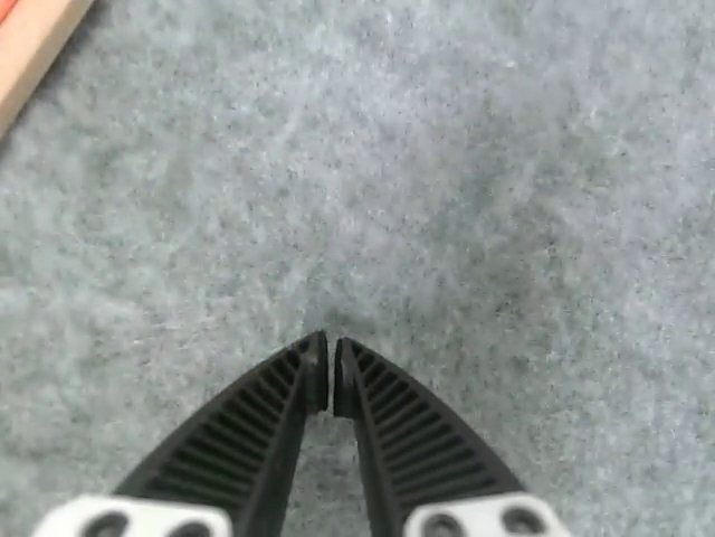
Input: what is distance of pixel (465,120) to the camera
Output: 6.2 inches.
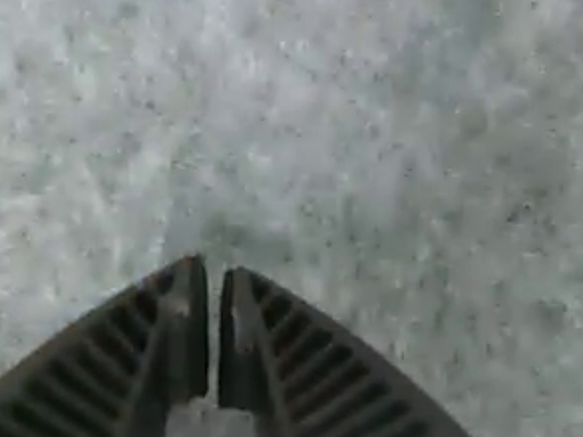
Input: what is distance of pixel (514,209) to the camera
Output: 6.1 inches.
